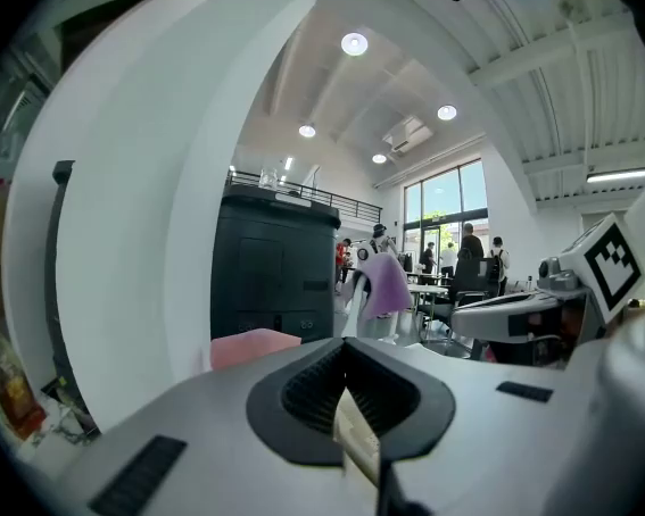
which one is more distant the point at (470, 218) or the pink towel at (253, 347)
The point at (470, 218), it's more distant.
which one is more distant the point at (496, 202) or the purple towel at (383, 284)
The point at (496, 202), it's more distant.
which one is more distant the point at (352, 116) or the point at (236, 315)
The point at (352, 116), it's more distant.
which one is more distant the point at (346, 216) or the point at (446, 350)
The point at (346, 216), it's more distant.
Report the depth value at the point at (339, 190). Measure in metres.
It's roughly 6.10 meters from the lens.
The point at (446, 350) to the pink towel at (253, 347), how far, in metres?
Straight line: 1.58 meters.
Estimate how far the point at (346, 216) lies from the purple towel at (383, 284) in the physical scene. Measure in metres.
Estimated: 6.20 meters.
